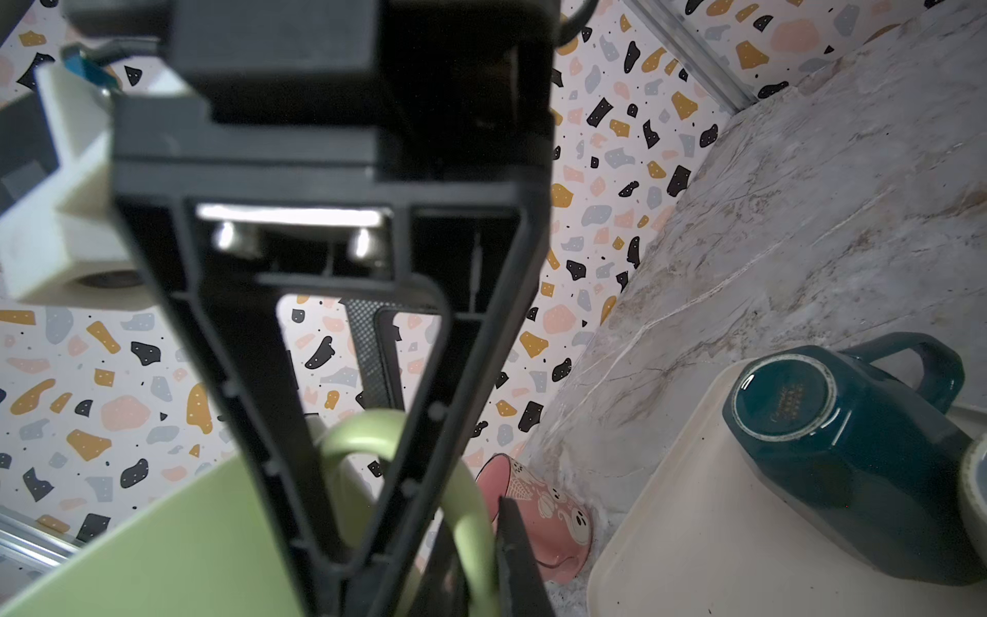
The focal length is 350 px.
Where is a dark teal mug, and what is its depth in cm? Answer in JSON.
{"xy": [851, 440], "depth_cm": 14.9}
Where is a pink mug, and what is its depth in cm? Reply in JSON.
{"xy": [556, 521], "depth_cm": 36.0}
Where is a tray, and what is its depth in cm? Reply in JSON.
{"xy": [711, 549], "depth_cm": 26.8}
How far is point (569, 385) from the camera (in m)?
0.597
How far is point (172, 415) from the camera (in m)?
0.543
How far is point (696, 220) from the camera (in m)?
0.538
